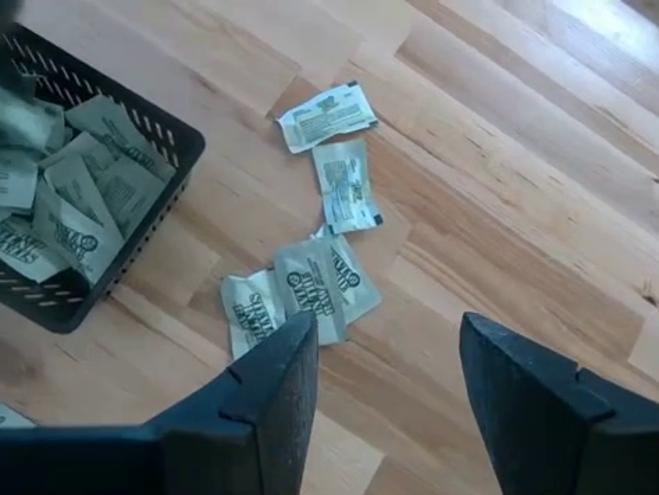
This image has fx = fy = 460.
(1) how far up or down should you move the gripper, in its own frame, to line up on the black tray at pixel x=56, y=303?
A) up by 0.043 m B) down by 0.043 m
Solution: B
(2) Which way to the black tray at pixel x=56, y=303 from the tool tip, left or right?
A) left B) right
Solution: A
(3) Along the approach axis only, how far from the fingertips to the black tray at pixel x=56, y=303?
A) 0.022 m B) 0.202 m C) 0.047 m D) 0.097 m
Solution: D
